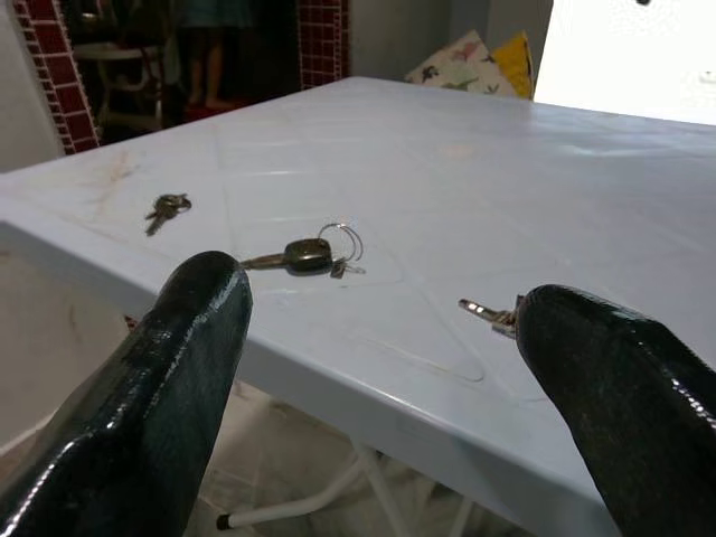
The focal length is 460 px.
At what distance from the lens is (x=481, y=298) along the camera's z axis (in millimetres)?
285

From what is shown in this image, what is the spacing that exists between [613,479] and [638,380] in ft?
0.063

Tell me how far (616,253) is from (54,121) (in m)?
0.974

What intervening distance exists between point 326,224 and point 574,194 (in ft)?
0.797

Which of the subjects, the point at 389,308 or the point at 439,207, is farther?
the point at 439,207

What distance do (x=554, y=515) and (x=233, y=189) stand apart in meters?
0.371

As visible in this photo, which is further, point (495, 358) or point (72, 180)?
point (72, 180)

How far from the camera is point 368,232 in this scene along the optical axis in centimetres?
36.2

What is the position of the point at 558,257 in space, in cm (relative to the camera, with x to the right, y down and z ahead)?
(14.2, -0.8, 32.7)

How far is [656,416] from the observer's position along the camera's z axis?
6.5 centimetres

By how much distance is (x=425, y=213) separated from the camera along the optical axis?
0.395 metres

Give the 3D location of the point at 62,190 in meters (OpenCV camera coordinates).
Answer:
(-0.293, -0.077, 0.444)

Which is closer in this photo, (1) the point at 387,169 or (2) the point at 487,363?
(2) the point at 487,363

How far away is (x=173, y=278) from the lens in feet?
0.287

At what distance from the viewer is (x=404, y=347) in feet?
0.810

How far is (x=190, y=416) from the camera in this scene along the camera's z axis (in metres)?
0.070

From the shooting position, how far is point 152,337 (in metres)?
0.068

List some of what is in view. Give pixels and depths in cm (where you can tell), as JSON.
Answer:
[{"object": "ring keys", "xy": [490, 313]}, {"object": "black-headed key", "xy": [302, 255], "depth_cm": 31.1}]
